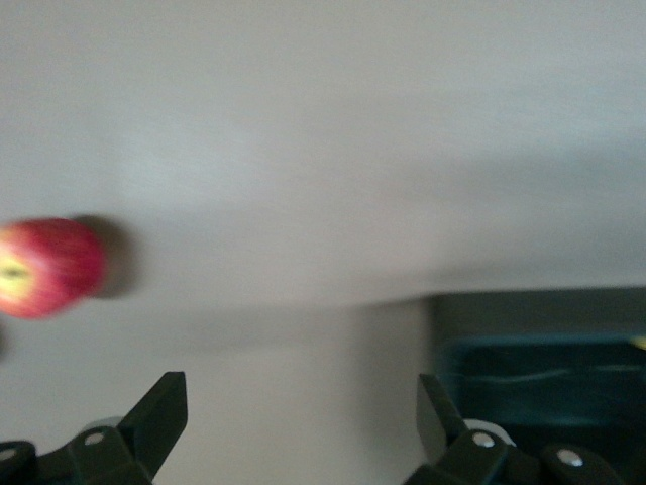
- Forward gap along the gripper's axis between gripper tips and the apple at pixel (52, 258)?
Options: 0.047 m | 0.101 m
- 0.101 m
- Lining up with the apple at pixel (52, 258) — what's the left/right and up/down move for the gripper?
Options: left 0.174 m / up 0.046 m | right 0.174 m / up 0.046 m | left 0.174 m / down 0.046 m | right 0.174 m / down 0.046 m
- left 0.174 m / up 0.046 m
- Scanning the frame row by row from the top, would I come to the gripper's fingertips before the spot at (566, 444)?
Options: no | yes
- yes
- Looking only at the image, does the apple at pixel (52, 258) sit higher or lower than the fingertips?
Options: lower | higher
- higher
